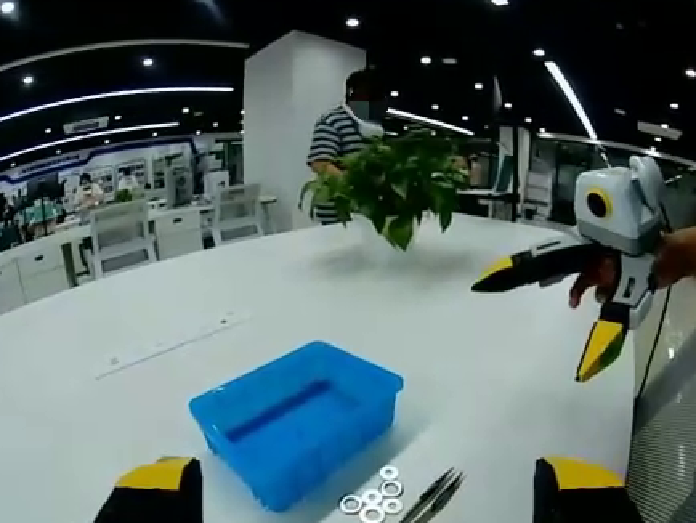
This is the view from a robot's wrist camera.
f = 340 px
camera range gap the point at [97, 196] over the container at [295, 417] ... 3.55 m
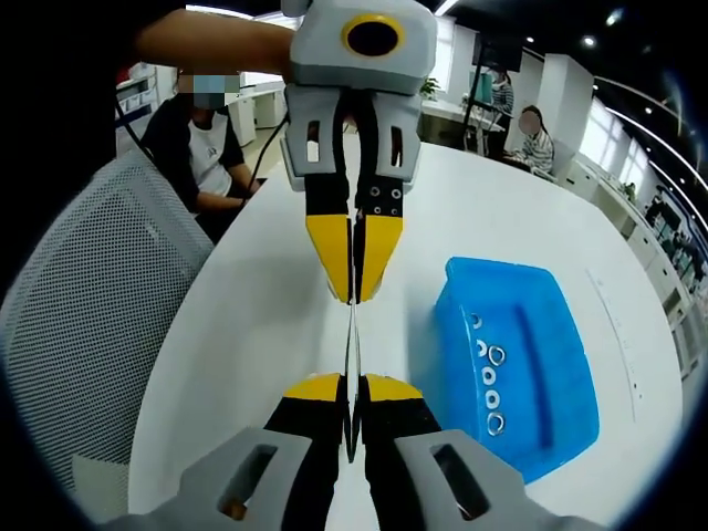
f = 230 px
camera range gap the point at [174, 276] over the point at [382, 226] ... 0.08 m
